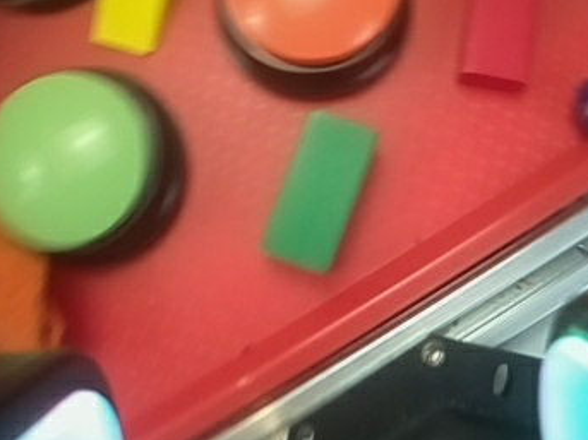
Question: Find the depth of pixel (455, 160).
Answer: Around 24.8 cm.

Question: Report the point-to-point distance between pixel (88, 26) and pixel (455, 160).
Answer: Around 18.2 cm.

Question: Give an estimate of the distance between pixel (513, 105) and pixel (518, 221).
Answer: Around 5.7 cm.

